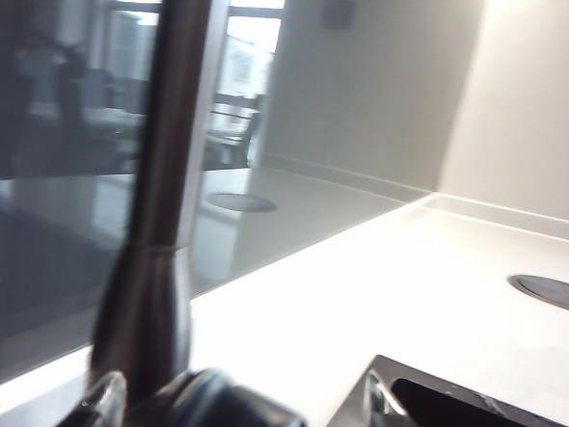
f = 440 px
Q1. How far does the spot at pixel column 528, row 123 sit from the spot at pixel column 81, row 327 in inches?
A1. 47.0 inches

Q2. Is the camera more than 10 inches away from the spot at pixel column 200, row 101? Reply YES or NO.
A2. NO

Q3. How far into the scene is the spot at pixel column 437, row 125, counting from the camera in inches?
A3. 41.0 inches

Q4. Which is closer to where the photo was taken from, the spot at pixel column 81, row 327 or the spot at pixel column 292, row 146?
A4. the spot at pixel column 81, row 327

